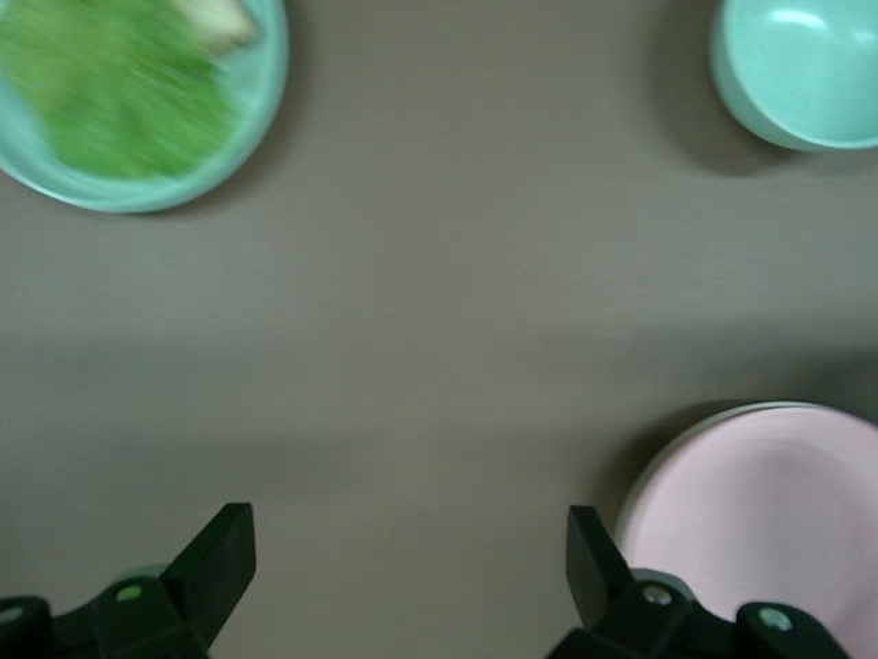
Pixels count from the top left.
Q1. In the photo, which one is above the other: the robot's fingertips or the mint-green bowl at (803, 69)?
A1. the mint-green bowl at (803, 69)

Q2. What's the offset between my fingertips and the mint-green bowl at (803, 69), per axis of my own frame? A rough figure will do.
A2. right by 0.23m; up by 0.21m; forward by 0.18m

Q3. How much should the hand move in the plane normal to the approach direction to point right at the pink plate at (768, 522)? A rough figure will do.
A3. right by 0.22m; down by 0.07m

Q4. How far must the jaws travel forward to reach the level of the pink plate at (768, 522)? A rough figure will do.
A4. 0.17m

